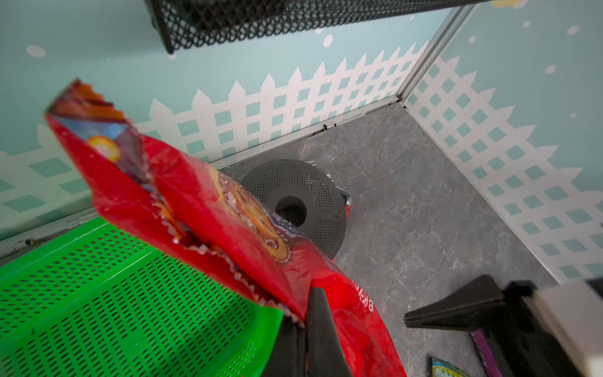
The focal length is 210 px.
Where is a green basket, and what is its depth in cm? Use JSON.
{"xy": [107, 309], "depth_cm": 30.4}
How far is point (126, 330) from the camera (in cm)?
29.9
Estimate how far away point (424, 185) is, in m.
0.533
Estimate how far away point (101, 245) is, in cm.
30.6
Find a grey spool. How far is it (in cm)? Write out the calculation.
Location: (294, 189)
Endpoints: (263, 164), (344, 231)
Size in pixels = sqrt((344 - 263)**2 + (231 - 164)**2) = 105 px
Actual size ~ 18.4 cm
Depth = focal length * actual size / size in pixels = 210 * 18.4 / 105 = 36.8 cm
